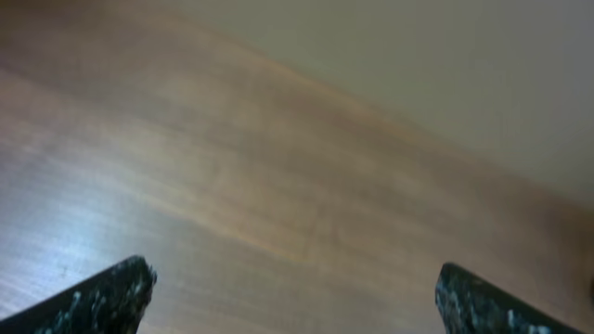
**What's the front-to-back distance from the point at <76, 94> to the point at <547, 234>, relative to the camera (meters)? Answer in JSON.**
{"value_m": 0.186}

**For this image, determine the depth of the point at <58, 283>. (Unit: meters) Answer in JSON.**
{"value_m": 0.313}

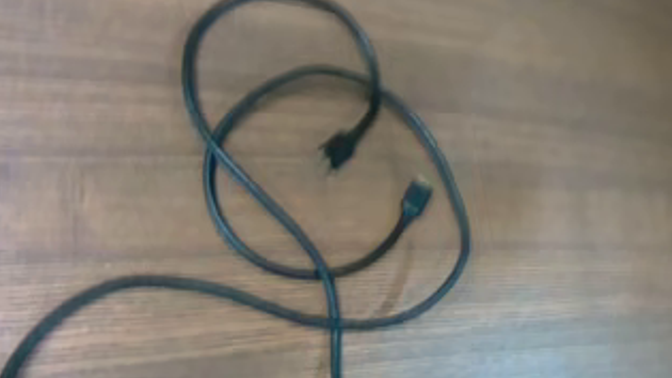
**What's the front-to-back distance from the point at <560, 193> to the point at <617, 60>, relative to the camera (meters)? Answer in JSON.**
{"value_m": 0.081}

**For this image, determine the depth of the point at <178, 208>. (Unit: meters) Answer in JSON.**
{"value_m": 0.396}

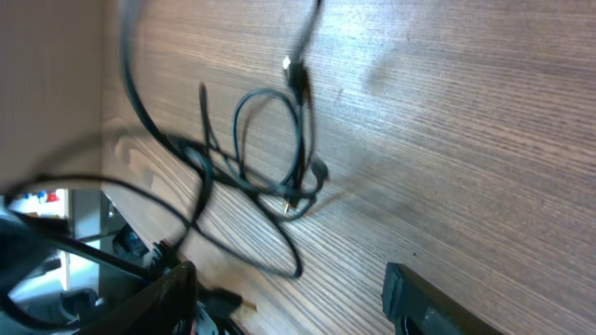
**What's the front-to-back distance from the point at <517, 154> to the point at <271, 142>, relative to the camera (meters)? Answer in JSON.**
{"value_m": 0.159}

**For this image, determine the depth of the point at <554, 41>. (Unit: meters) Answer in JSON.**
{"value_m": 0.183}

